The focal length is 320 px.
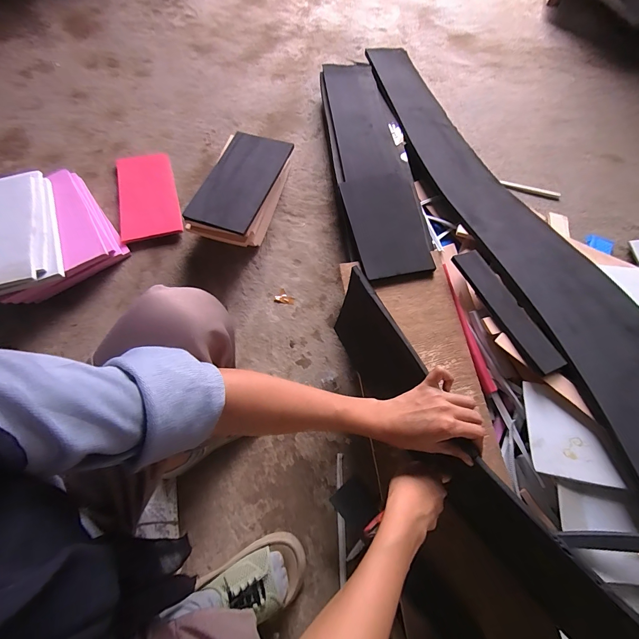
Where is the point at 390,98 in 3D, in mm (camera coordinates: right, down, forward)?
(196, -614, 902)

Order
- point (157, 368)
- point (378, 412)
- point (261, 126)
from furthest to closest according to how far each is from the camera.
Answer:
point (261, 126) > point (378, 412) > point (157, 368)

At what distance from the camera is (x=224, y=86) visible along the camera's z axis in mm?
1034

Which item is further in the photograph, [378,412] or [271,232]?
[271,232]

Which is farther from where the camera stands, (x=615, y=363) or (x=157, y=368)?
(x=615, y=363)

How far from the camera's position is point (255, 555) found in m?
0.545

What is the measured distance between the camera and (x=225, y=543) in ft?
1.906

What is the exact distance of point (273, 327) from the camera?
2.436 ft

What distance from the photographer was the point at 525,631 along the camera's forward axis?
472 millimetres

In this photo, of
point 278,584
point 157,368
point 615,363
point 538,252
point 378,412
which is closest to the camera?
point 157,368

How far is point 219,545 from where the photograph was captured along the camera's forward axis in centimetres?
58.0

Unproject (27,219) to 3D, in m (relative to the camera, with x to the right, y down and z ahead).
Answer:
(-0.636, -0.217, 0.708)

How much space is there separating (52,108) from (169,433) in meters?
1.233

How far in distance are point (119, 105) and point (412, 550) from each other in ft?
4.337

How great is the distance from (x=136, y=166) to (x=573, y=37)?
62.12 inches

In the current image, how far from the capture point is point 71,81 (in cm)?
104.5

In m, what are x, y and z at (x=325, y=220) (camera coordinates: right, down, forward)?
(0.016, -0.257, 0.843)

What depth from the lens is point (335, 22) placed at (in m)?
1.176

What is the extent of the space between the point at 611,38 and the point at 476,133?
74.1 centimetres

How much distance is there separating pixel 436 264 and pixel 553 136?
2.248 feet

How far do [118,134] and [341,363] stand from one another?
94.4cm

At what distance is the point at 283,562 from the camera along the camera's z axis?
541mm
